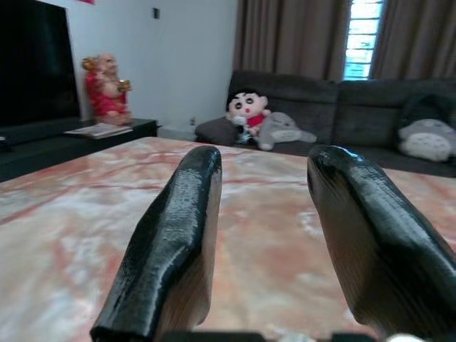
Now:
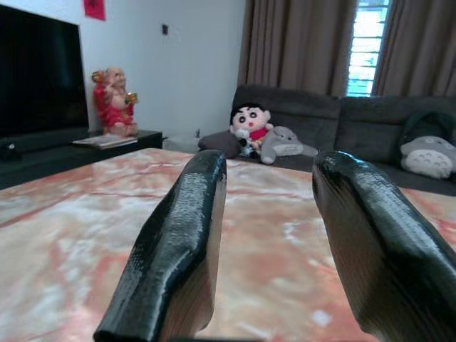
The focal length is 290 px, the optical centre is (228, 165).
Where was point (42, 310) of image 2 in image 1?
[50, 318]
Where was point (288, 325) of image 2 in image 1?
[320, 325]
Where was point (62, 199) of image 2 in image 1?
[61, 193]
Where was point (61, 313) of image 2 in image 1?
[72, 321]
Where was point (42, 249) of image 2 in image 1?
[44, 249]
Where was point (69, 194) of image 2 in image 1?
[68, 187]
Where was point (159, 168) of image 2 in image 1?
[160, 157]
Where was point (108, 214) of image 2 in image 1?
[112, 209]
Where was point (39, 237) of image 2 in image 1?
[40, 236]
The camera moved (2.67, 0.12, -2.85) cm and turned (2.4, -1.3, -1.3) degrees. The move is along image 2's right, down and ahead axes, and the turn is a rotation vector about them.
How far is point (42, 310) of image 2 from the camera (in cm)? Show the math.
In image 1: (50, 318)
Lens distortion: small
With the camera's turn undone = (50, 318) rotated by (-2.4, 1.3, 1.3) degrees = (51, 328)
Parallax in y = 328 - 310 = 18 px
Pixels from centre = 328 - 165 = 163 px
Depth = (focal length * move down - pixels from centre * move ahead) / parallax = (290 * 0.12 - 163 * (-2.85)) / 18 = (34.8 - (-464.55)) / 18 = 499.35 / 18 = 27.7 cm
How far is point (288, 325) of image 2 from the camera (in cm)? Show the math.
In image 1: (320, 325)
Lens distortion: small
With the camera's turn undone = (320, 325) rotated by (-2.4, 1.3, 1.3) degrees = (326, 345)
Parallax in x = 326 - 288 = 38 px
Pixels from centre = 326 - 228 = 98 px
Depth = (focal length * move right - pixels from centre * move ahead) / parallax = (290 * 2.67 - 98 * (-2.85)) / 38 = (774.3 - (-279.3)) / 38 = 1053.6 / 38 = 27.7 cm
